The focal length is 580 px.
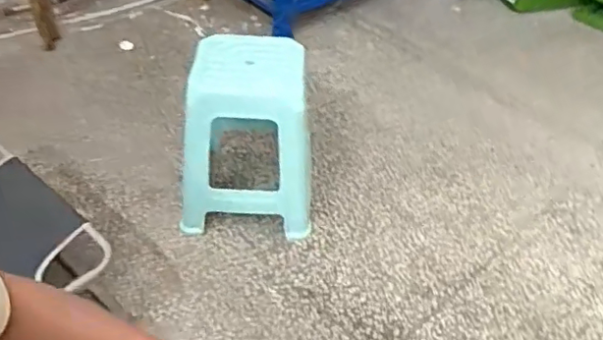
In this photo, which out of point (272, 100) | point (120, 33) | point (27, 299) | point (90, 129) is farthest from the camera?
point (120, 33)

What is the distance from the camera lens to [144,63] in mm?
2031

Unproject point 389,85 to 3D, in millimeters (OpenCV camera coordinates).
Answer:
(314, -300, 2056)

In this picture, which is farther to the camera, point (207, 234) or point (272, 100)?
point (207, 234)

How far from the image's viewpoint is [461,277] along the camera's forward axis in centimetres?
142.3

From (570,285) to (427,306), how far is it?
0.364 meters

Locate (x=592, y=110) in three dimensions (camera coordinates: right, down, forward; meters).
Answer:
(0.994, -0.203, 1.963)

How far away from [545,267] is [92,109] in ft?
4.758

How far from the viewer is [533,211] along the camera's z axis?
159.5 centimetres

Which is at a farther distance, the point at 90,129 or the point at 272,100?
the point at 90,129

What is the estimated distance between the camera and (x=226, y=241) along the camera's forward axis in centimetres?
146.5

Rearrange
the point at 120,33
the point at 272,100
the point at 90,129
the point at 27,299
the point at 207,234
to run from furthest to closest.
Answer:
the point at 120,33
the point at 90,129
the point at 207,234
the point at 272,100
the point at 27,299

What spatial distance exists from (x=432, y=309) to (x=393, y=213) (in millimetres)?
305

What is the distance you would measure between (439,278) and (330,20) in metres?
1.229

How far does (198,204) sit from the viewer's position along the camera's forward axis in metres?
1.414

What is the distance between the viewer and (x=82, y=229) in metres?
1.172

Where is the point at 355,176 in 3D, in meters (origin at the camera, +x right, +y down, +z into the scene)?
(0.156, 0.019, 1.682)

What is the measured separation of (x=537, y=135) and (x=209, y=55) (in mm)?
1132

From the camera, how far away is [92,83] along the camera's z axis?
2.012 m

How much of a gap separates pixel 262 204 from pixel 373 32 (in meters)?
1.102

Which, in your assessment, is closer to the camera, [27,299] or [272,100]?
[27,299]

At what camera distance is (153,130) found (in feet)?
6.035

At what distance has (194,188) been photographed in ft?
4.521
